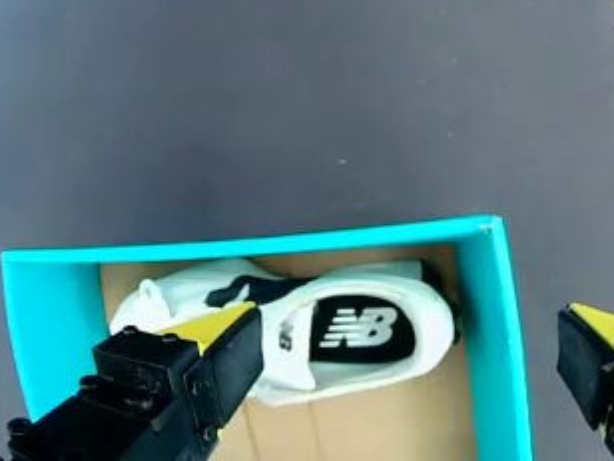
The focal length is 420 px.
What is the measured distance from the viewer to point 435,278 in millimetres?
352

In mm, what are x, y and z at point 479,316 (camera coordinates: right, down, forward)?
(119, 65, 281)

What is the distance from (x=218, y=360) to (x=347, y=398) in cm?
30.2

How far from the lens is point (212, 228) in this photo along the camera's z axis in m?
0.395

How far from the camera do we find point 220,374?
9.5 cm

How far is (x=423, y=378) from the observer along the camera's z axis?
13.94 inches

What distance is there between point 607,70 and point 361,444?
1.469 ft

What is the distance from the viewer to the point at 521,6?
0.346 meters

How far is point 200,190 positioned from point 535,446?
0.409 metres

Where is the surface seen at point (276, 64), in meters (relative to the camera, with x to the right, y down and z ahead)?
(-0.035, -0.158, 0.389)

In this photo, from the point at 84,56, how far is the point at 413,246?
43.4cm

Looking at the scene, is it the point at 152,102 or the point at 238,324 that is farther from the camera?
the point at 152,102

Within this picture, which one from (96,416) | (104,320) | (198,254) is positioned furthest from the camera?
(104,320)

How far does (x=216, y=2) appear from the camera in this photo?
0.404m

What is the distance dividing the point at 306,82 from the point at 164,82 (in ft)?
0.511

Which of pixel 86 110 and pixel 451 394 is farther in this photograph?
pixel 86 110

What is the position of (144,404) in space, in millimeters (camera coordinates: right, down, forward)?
(-31, 33, 70)

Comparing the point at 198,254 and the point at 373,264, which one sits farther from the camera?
the point at 373,264

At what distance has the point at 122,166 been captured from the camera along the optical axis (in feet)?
1.364

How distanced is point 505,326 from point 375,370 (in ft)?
0.347

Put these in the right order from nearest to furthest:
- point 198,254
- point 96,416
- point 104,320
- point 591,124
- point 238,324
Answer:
point 96,416 < point 238,324 < point 198,254 < point 591,124 < point 104,320

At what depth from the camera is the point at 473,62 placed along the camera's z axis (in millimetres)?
355

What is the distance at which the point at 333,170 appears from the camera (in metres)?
0.376
